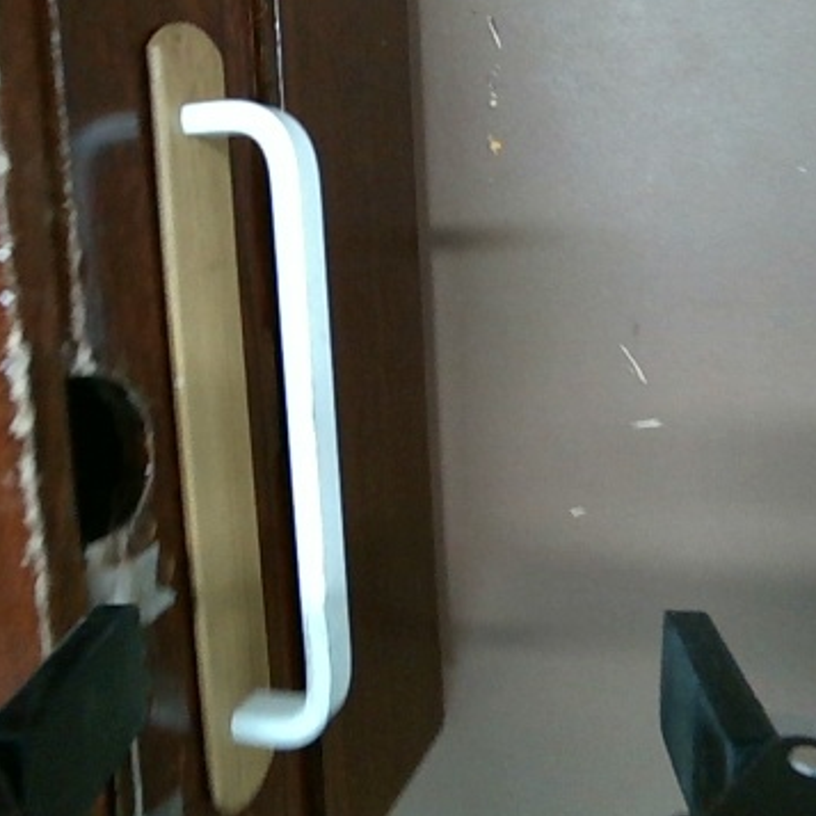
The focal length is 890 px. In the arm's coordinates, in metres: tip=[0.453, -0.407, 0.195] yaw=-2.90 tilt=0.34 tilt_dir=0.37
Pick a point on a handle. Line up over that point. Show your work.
Handle: pixel (305, 426)
Going straight down, the gripper lands at: (602, 386)
Gap right in the picture ~ -0.043 m
Gap up in the picture ~ 0.025 m (measured parallel to the ground, though from here the point appears below the landing spot)
Picture right, in the arm's axes = (cos(yaw), sin(yaw)) = (cos(-2.90), sin(-2.90)) = (-0.971, -0.239)
Picture up, in the arm's axes = (-sin(yaw), cos(yaw)) = (0.239, -0.971)
Move = gap right * picture right + gap up * picture up = -0.043 * (-0.971, -0.239) + 0.025 * (0.239, -0.971) = (0.048, -0.014) m
Target = tip + move = (0.453, -0.407) + (0.048, -0.014) = (0.501, -0.421) m
Length of the move = sqrt(0.048**2 + (-0.014)**2) = 0.050 m
Lined up already (within 0.02 m)? 0.050 >= 0.02, so no
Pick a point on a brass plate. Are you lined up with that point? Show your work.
Brass plate: pixel (206, 426)
Going straight down, the gripper lands at: (602, 386)
Gap right in the picture ~ -0.072 m
Gap up in the picture ~ 0.023 m (measured parallel to the ground, though from here the point appears below the landing spot)
Picture right, in the arm's axes = (cos(yaw), sin(yaw)) = (cos(-2.90), sin(-2.90)) = (-0.971, -0.239)
Picture up, in the arm's axes = (-sin(yaw), cos(yaw)) = (0.239, -0.971)
Move = gap right * picture right + gap up * picture up = -0.072 * (-0.971, -0.239) + 0.023 * (0.239, -0.971) = (0.075, -0.005) m
Target = tip + move = (0.453, -0.407) + (0.075, -0.005) = (0.528, -0.412) m
Length of the move = sqrt(0.075**2 + (-0.005)**2) = 0.075 m
Lined up (within 0.02 m)? 0.075 >= 0.02, so no
